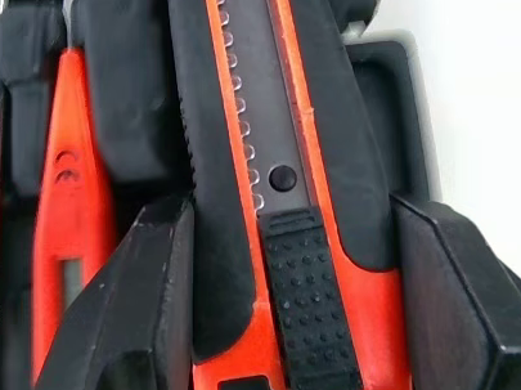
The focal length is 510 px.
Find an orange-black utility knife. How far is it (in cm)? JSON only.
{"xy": [296, 309], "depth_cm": 8.9}
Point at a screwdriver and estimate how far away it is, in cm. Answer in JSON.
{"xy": [76, 237], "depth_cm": 10.9}
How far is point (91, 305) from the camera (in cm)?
6.9
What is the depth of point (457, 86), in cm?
13.4
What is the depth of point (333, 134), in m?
0.10
